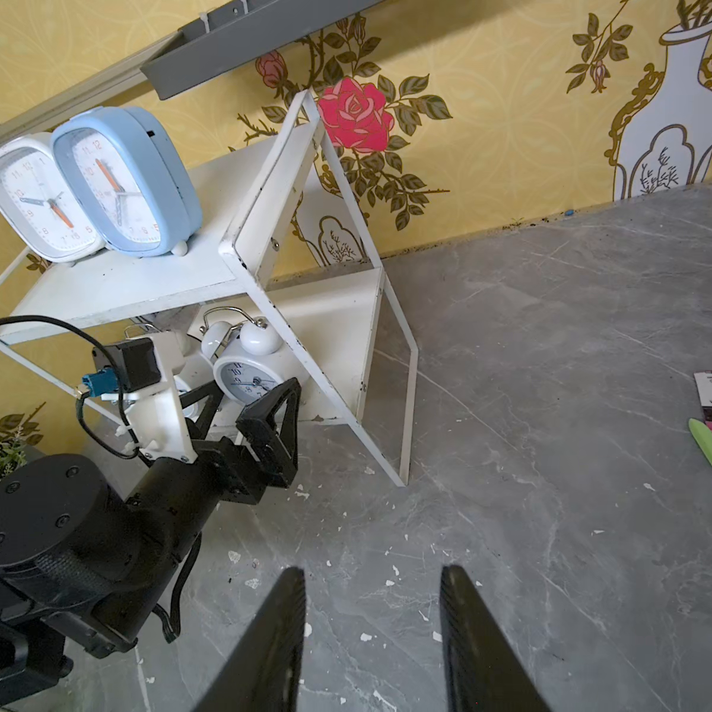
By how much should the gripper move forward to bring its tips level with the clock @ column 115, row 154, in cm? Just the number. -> 23.8
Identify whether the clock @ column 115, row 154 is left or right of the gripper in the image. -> left
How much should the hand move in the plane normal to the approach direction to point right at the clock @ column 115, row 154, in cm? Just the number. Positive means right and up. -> [-17.2, 8.2]
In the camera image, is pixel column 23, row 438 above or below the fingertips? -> above
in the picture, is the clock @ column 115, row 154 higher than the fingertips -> yes
